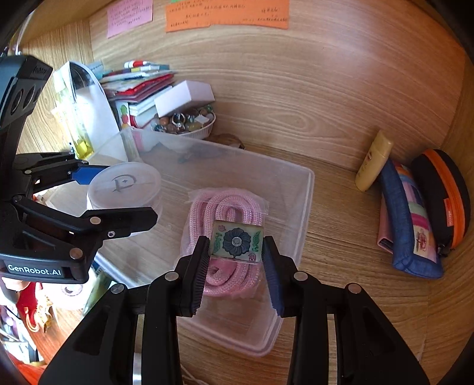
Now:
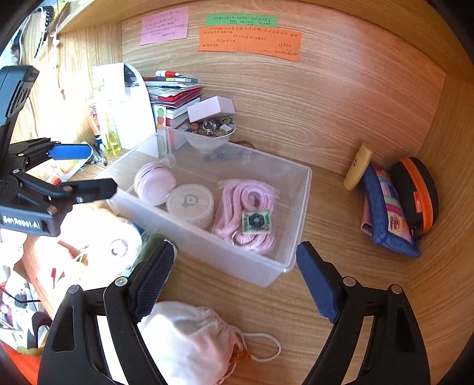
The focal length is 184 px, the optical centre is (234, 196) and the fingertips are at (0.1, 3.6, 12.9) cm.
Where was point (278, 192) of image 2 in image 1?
[268, 204]
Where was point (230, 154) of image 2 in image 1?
[209, 152]
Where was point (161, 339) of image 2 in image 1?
out of view
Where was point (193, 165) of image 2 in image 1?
[164, 168]
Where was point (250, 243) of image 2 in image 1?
[226, 283]
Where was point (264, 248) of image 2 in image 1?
[244, 289]
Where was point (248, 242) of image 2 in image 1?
[223, 283]
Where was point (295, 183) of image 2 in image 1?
[293, 187]
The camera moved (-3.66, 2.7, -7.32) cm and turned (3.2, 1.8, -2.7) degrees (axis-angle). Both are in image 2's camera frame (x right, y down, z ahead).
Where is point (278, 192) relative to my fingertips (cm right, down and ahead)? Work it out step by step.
Same point in image 1: (268, 204)
Lens distortion: small
Without the rotation = (268, 204) rotated by (-3.2, -1.8, 2.7) degrees = (262, 216)
Shift in y = 216 - 192 = 24 px
Pixels from centre = 216 - 196 = 20 px
Depth = (focal length × move down - pixels from centre × move ahead) / shift = (184 × 2.7 - 20 × (-7.32)) / 24 = (496.8 - (-146.4)) / 24 = 643.2 / 24 = 26.8 cm
Right of the camera ≈ 6.6 cm
Down from the camera ≈ -0.7 cm
From the fingertips = (right, down, depth) - fingertips = (6.6, -0.7, 26.8) - (0.1, 3.6, 12.9) = (6.5, -4.3, 13.9) cm
Between the fingers? no
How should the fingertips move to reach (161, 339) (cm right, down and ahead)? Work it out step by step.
Same point in image 1: out of view, so can't triangulate
Estimated depth ≈ 11.5 cm
Right of the camera ≈ -6.4 cm
Down from the camera ≈ 12.5 cm
From the fingertips = (right, down, depth) - fingertips = (-6.4, 12.5, 11.5) - (0.1, 3.6, 12.9) = (-6.5, 8.9, -1.4) cm
Between the fingers? no
